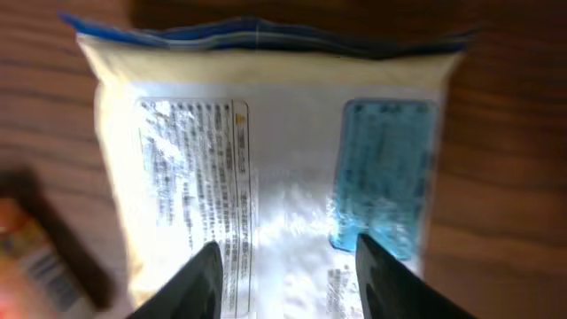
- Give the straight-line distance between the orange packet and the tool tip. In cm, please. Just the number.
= 10.5
